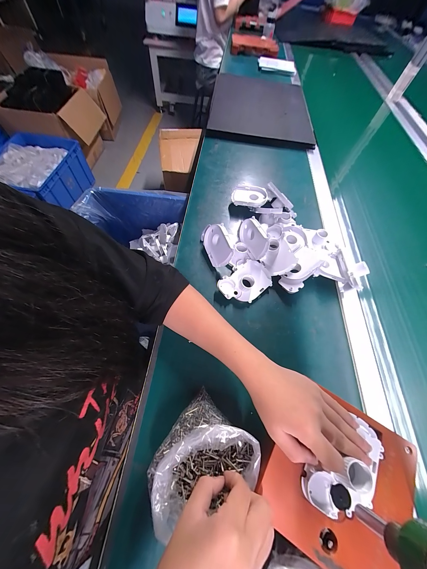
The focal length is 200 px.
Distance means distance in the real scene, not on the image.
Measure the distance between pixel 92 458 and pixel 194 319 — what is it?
0.179 meters

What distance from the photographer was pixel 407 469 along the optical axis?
0.227 meters

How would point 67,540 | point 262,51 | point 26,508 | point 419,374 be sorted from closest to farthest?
point 26,508 < point 67,540 < point 262,51 < point 419,374

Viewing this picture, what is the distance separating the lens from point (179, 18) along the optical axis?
55.16 inches

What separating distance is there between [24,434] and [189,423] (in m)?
0.166

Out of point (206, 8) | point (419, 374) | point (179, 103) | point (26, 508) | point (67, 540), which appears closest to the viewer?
point (26, 508)

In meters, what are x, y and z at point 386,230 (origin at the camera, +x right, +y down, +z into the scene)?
(1.094, -0.338, 1.252)

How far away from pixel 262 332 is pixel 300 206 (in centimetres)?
35.6

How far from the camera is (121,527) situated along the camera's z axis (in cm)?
24.1

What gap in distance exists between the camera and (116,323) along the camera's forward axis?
0.217m

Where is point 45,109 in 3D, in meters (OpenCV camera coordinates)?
(-0.917, -0.957, 1.081)

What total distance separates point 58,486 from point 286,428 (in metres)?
0.210

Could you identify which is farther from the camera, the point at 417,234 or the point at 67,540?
the point at 417,234

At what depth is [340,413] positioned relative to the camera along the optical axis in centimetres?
23.4

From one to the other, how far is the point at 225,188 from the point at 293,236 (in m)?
0.238

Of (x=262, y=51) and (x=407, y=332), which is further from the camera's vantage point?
(x=407, y=332)

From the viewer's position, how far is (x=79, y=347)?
18.2 centimetres

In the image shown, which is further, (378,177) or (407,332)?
(407,332)

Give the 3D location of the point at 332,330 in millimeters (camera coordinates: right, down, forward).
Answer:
(225, 87, 375)

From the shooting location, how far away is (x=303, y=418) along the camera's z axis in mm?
209

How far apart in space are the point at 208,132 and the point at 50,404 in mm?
796

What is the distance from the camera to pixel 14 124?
1.150 metres

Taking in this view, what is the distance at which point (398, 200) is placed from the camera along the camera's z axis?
112.2cm
